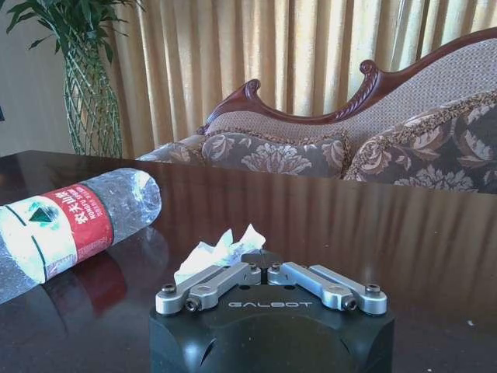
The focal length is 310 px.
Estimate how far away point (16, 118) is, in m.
2.229
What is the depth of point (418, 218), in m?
0.309
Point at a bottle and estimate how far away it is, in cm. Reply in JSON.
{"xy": [54, 229], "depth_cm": 21.7}
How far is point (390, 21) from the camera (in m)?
1.725
